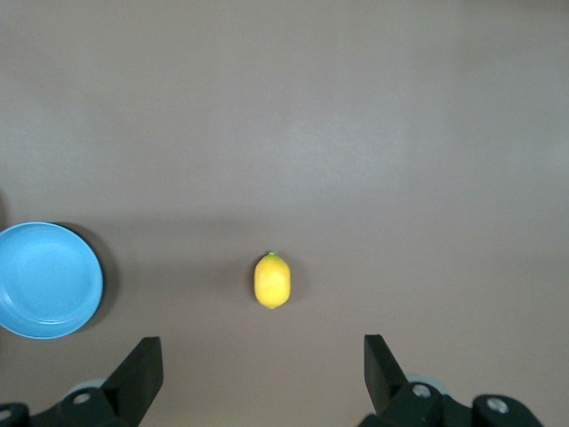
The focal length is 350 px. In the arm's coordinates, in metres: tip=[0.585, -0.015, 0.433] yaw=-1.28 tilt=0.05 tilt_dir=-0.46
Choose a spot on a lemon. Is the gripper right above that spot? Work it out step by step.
Lemon: at (271, 270)
Going straight down, the gripper lands at: (270, 228)
Gap right in the image ≈ 0.003 m
Gap up in the image ≈ -0.061 m
Image right, in the arm's axes = (cos(yaw), sin(yaw)) = (cos(-1.28), sin(-1.28)) = (0.287, -0.958)
Image up, in the arm's axes = (-sin(yaw), cos(yaw)) = (0.958, 0.287)
Move = gap right × image right + gap up × image up = 0.003 × (0.287, -0.958) + (-0.061) × (0.958, 0.287) = (-0.058, -0.020) m
New position = tip + move = (0.585, -0.015) + (-0.058, -0.020) = (0.527, -0.035) m
Length of the move = √((-0.058)² + (-0.020)²) = 0.061 m
Lined up (within 0.02 m)? 0.061 ≥ 0.02, so no
